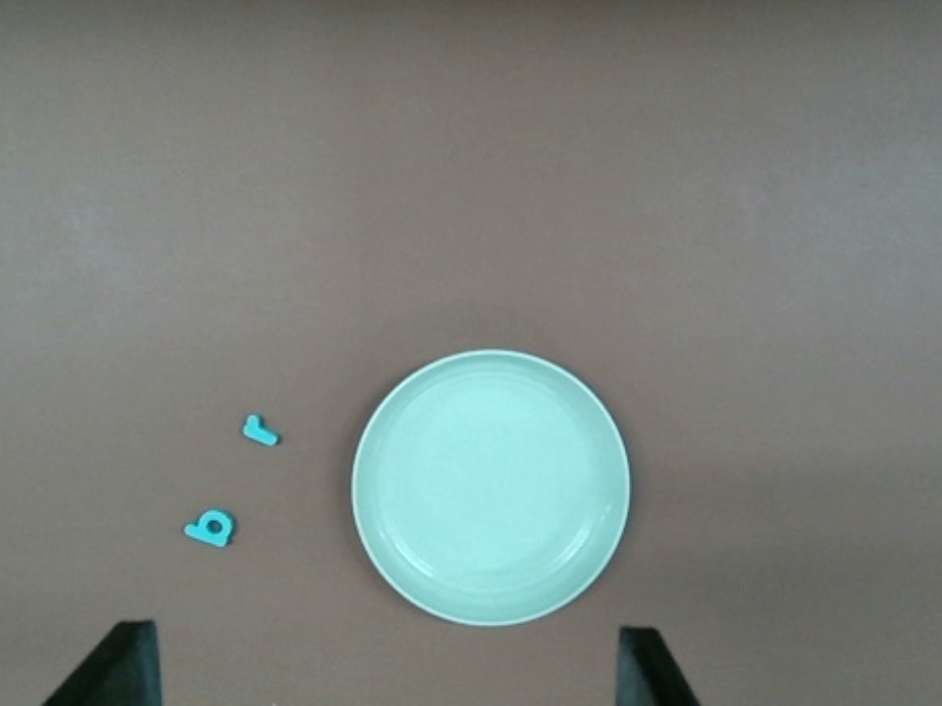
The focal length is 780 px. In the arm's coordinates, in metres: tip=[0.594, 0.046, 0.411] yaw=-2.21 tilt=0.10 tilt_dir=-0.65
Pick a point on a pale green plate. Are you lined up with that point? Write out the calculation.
Pale green plate: at (489, 473)
Going straight down, the gripper lands at: (426, 434)
Error right in the picture: about 0.046 m
Error up in the picture: about -0.030 m
Picture right, in the arm's axes = (cos(yaw), sin(yaw)) = (cos(-2.21), sin(-2.21)) = (-0.597, -0.803)
Picture up, in the arm's axes = (-sin(yaw), cos(yaw)) = (0.803, -0.597)
Move = error right * picture right + error up * picture up = 0.046 * (-0.597, -0.803) + (-0.030) * (0.803, -0.597) = (-0.052, -0.019) m
New position = tip + move = (0.594, 0.046) + (-0.052, -0.019) = (0.542, 0.027) m
Length of the move = sqrt((-0.052)^2 + (-0.019)^2) = 0.055 m
Lined up (within 0.02 m)? 0.055 >= 0.02, so no
